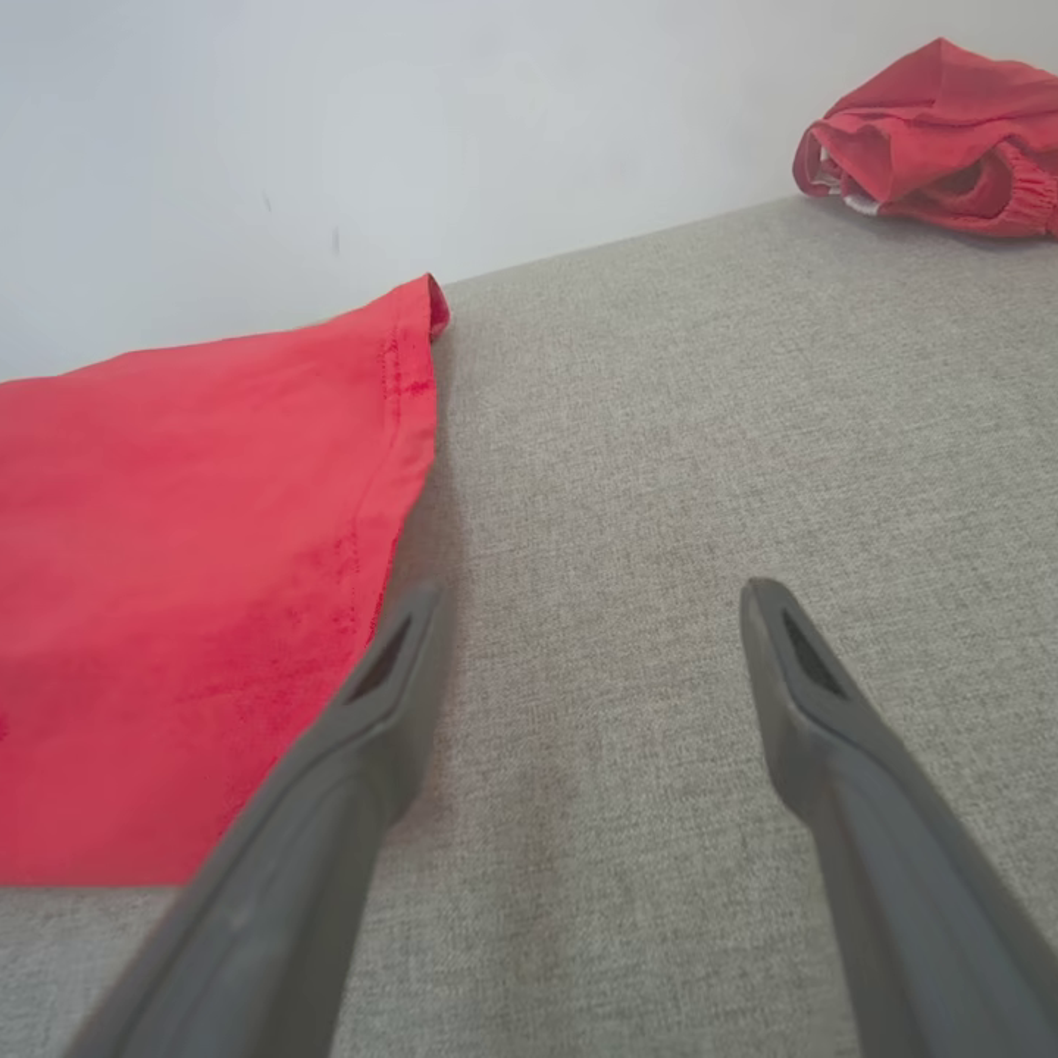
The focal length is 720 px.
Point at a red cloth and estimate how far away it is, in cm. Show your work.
Pixel: (991, 149)
Endpoints: (1031, 234), (1049, 74)
Size in pixels = √((1049 − 1031)² + (234 − 74)²) = 161 px
Actual size ≈ 5.8 cm
Distance = focal length × actual size ÷ size in pixels = 720 × 5.8 ÷ 161 = 25.9 cm
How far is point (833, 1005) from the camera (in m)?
0.114
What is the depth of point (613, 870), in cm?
13.7
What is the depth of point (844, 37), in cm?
46.8
